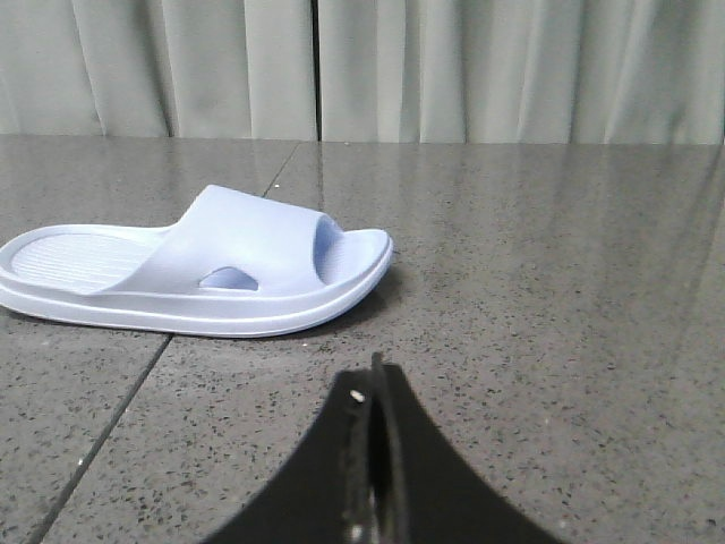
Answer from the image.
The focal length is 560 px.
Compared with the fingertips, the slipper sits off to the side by 8.6 cm left.
